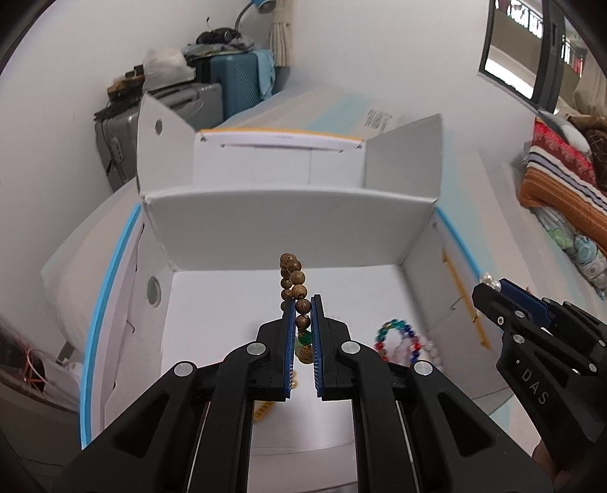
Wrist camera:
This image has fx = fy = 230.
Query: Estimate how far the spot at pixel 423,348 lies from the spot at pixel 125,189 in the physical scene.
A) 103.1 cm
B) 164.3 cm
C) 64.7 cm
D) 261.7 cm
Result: C) 64.7 cm
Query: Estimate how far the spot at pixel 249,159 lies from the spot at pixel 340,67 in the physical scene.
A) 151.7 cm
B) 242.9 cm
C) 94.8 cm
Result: C) 94.8 cm
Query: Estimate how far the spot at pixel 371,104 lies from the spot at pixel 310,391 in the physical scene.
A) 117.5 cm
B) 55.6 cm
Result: A) 117.5 cm
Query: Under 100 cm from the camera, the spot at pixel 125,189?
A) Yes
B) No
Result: A) Yes
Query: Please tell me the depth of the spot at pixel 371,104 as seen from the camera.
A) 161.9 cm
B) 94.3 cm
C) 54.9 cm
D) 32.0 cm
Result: B) 94.3 cm
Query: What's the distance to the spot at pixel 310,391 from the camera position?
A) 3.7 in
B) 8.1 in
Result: B) 8.1 in
